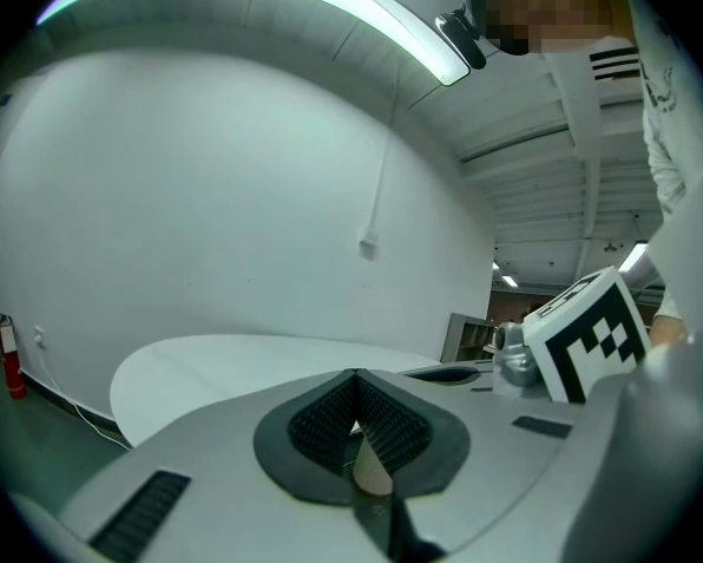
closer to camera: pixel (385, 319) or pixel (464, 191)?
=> pixel (385, 319)
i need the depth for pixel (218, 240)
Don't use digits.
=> six hundred twenty-four millimetres
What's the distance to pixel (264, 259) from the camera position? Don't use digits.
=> seven hundred twenty-two millimetres
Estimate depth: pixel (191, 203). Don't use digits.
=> five hundred fifty-two millimetres
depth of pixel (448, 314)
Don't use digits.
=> one thousand four hundred eleven millimetres
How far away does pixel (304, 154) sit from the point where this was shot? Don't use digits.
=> seven hundred seventy millimetres
